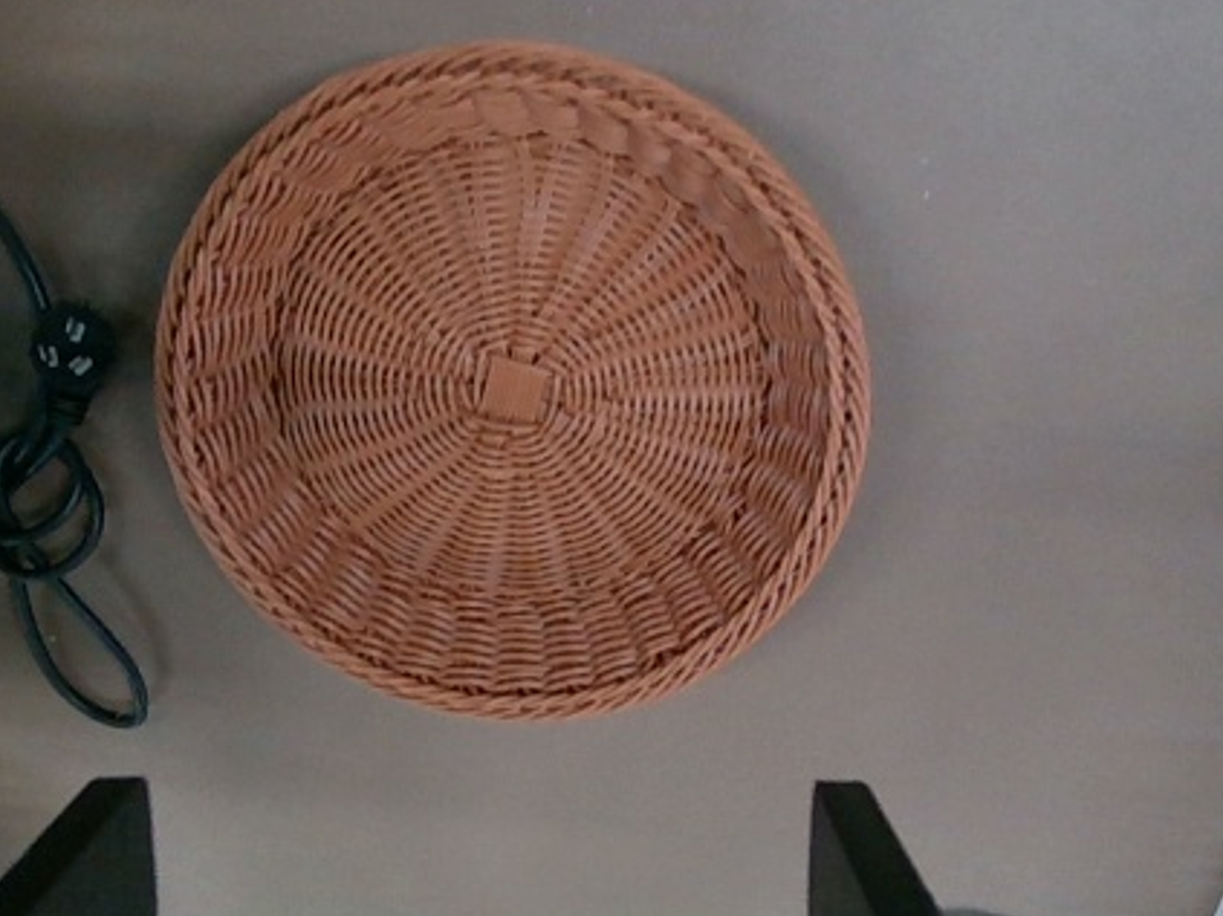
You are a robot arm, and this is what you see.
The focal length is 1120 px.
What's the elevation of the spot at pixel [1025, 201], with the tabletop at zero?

0 millimeters.

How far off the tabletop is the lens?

486 millimeters.

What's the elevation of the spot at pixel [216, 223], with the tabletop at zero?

54 millimeters.

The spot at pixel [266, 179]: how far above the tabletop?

51 millimeters.

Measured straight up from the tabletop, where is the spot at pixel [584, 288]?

16 millimeters.

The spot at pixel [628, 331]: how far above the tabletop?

15 millimeters.

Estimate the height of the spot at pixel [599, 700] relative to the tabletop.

57 millimeters.

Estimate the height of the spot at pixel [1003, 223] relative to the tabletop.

0 millimeters.

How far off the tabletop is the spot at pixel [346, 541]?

17 millimeters.

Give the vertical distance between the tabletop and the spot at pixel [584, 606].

21 millimeters.

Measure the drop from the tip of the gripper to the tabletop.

354 millimeters.

